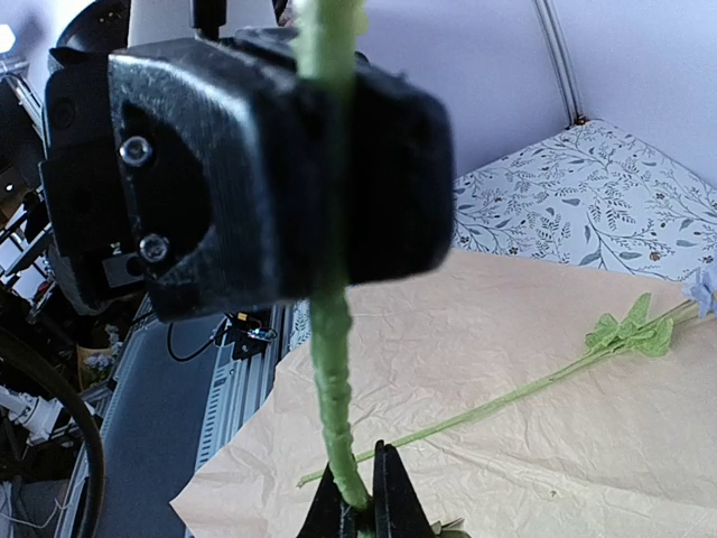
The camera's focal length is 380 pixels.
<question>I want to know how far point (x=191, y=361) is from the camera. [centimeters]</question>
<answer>~69.7 centimeters</answer>
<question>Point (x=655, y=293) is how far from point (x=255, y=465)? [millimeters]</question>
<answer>~521 millimeters</answer>
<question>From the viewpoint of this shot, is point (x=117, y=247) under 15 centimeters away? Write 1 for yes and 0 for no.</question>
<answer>1</answer>
